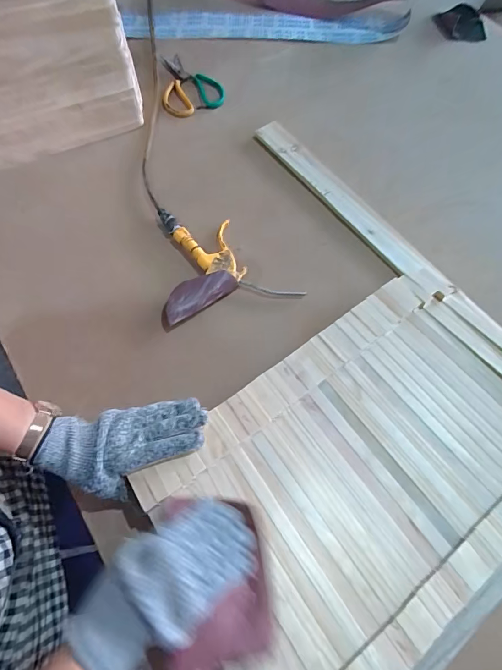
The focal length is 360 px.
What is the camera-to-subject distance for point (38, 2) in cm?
48.6

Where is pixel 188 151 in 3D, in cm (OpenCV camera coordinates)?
(-12.2, -35.8, 69.0)

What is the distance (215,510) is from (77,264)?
0.417 meters

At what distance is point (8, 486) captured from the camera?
47.6 centimetres

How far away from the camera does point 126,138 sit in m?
0.692

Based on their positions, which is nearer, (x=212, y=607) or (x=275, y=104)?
(x=212, y=607)

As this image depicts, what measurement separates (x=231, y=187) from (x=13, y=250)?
37.4cm

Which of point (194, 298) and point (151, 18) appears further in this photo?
point (151, 18)

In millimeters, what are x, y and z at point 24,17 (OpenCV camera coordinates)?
(-314, -441, 490)

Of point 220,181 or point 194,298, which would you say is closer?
point 194,298

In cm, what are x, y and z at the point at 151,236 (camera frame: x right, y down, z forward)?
(-16.7, -16.6, 60.5)

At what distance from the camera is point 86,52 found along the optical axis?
1.844 feet

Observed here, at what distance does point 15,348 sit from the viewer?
513 millimetres

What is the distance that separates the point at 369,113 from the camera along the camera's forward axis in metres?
0.727

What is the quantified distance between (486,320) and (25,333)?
662 millimetres

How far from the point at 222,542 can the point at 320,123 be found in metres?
0.776

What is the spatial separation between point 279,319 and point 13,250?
0.430 m

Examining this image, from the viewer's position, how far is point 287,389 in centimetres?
45.2

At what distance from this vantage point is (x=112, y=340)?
20.24 inches

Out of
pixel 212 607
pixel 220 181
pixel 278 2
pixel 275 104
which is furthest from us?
pixel 278 2

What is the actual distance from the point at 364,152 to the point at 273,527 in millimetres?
672

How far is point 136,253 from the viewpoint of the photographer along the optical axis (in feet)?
1.930

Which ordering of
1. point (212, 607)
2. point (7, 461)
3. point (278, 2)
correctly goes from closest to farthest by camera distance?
1. point (212, 607)
2. point (7, 461)
3. point (278, 2)
